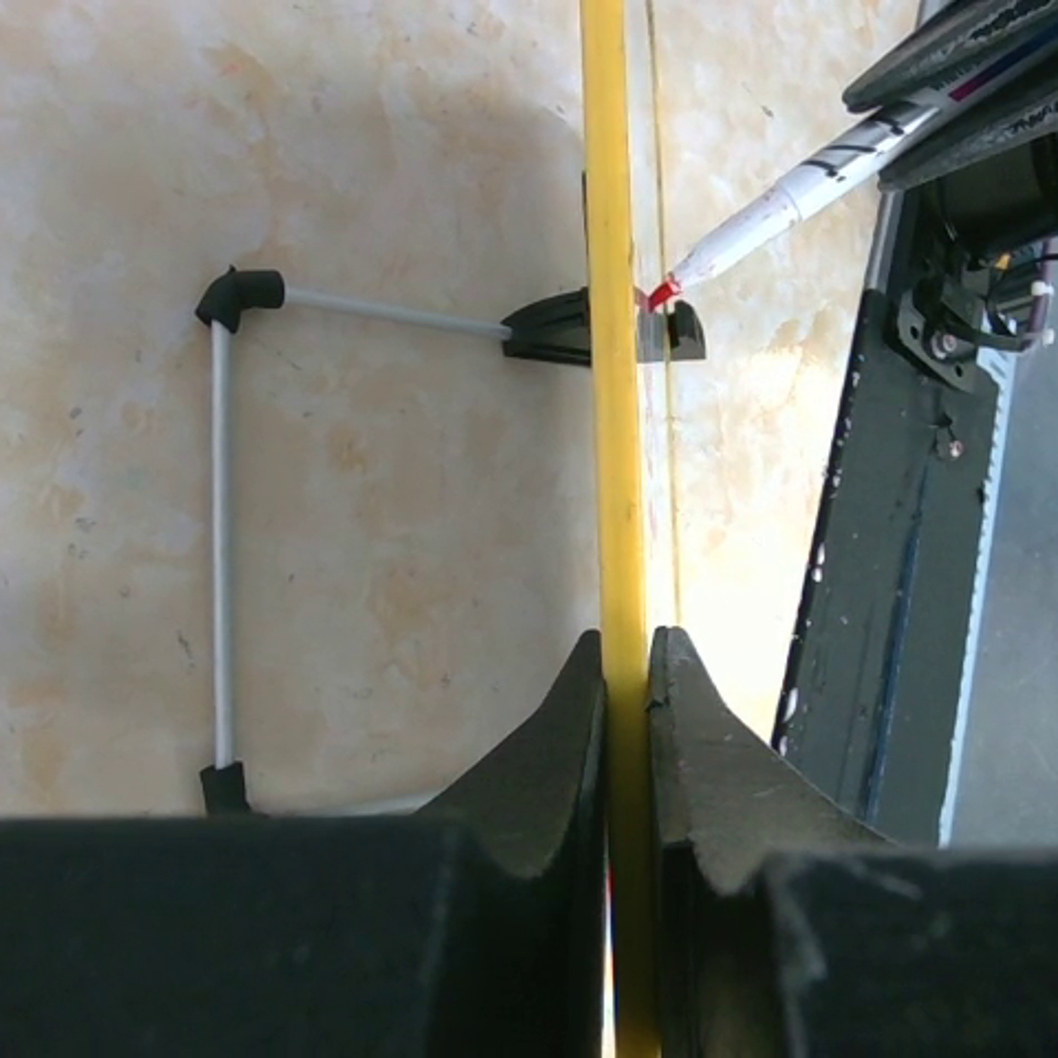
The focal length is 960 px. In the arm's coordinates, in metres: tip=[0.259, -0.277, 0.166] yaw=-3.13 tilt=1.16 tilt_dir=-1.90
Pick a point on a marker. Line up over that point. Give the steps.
Marker: pixel (876, 142)
Where the gripper would land: (301, 668)
Error right in the image ≈ 0.049 m
Error up in the image ≈ 0.100 m
Image right, in the arm's axes = (cos(yaw), sin(yaw)) = (cos(-3.13), sin(-3.13)) = (-1.000, -0.012)
Image up, in the arm's axes = (-sin(yaw), cos(yaw)) = (0.012, -1.000)
Move = error right · image right + error up · image up = 0.049 · (-1.000, -0.012) + 0.100 · (0.012, -1.000) = (-0.048, -0.101) m
New position = tip + move = (0.259, -0.277) + (-0.048, -0.101) = (0.211, -0.378) m
Distance to move = √((-0.048)² + (-0.101)²) = 0.112 m
Lined up before the move (within 0.02 m)? 0.112 ≥ 0.02, so no
